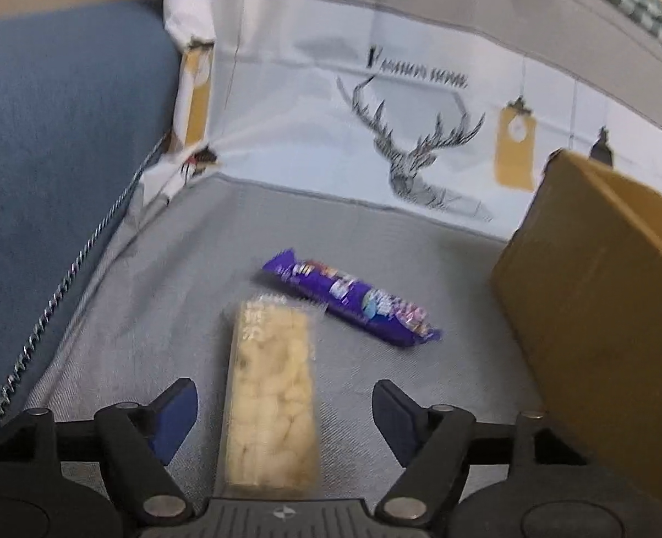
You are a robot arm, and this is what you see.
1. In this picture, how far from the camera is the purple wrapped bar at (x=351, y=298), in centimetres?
25.0
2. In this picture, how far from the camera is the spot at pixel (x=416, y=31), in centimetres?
44.9
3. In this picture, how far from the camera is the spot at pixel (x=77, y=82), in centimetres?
18.1
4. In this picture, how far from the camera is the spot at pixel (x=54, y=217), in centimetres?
16.3
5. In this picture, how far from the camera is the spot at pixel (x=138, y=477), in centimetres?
6.2
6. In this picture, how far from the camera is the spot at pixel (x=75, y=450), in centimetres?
7.5
